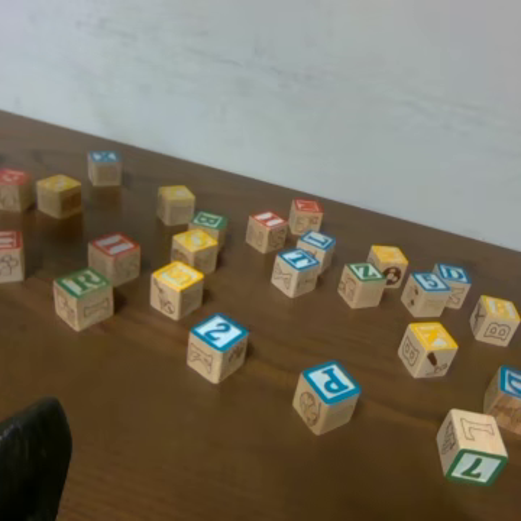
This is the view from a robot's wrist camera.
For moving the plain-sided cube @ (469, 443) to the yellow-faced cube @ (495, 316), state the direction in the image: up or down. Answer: up
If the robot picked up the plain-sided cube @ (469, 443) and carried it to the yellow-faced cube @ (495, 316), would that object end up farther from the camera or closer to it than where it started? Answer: farther
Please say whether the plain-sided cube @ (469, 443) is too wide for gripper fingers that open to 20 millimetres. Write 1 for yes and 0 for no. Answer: 1
